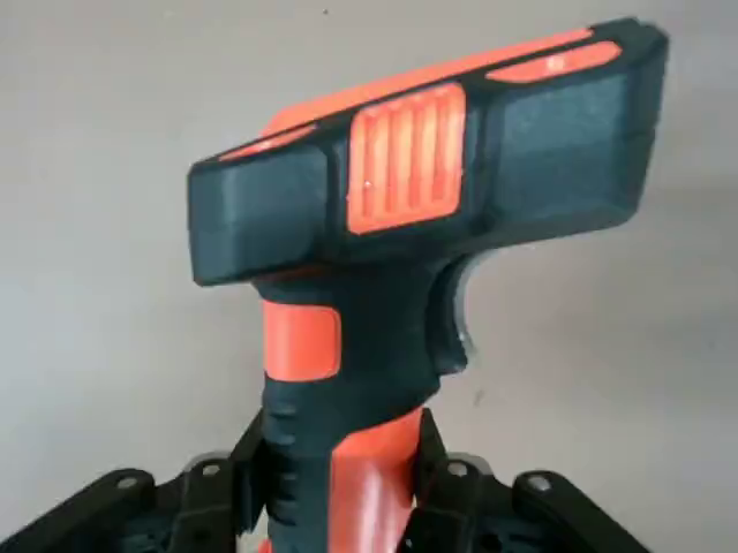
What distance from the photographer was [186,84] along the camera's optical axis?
0.46 metres

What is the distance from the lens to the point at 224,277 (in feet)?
0.31

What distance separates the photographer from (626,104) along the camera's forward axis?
75 millimetres

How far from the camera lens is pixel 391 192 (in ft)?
0.28

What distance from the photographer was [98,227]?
0.52 meters

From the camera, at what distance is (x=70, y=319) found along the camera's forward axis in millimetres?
563

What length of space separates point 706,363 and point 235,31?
0.53 meters

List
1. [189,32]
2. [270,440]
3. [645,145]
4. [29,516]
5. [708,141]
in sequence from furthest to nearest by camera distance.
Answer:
1. [29,516]
2. [189,32]
3. [708,141]
4. [270,440]
5. [645,145]

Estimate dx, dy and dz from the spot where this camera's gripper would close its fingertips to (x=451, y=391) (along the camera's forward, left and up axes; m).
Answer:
(0.293, -0.089, -0.058)

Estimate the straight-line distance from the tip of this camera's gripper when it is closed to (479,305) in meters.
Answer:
0.29

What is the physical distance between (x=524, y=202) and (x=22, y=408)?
2.518ft

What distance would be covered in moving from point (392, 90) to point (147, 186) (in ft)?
1.59

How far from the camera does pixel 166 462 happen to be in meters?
0.57

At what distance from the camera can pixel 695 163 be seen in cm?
35.1

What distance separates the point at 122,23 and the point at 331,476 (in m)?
0.54

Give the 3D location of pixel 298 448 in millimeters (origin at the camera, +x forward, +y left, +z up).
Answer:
(115, 19, -43)

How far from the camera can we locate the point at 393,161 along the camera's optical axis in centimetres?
8.4

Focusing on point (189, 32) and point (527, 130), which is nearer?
point (527, 130)

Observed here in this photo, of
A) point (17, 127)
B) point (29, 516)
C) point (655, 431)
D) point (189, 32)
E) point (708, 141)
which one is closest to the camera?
point (708, 141)

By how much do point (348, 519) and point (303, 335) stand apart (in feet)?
0.17

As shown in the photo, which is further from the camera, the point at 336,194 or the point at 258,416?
the point at 258,416

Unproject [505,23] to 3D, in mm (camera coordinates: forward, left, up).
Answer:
(373, -113, 219)

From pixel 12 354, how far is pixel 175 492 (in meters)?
0.67

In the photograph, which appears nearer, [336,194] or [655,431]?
[336,194]

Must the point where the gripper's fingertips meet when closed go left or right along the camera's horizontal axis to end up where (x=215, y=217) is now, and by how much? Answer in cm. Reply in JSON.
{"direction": "left", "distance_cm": 2.4}

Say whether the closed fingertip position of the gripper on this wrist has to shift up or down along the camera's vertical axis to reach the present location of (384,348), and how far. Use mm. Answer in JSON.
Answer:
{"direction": "up", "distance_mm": 35}

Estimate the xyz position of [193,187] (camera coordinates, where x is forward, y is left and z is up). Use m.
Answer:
(0.093, 0.037, 0.020)
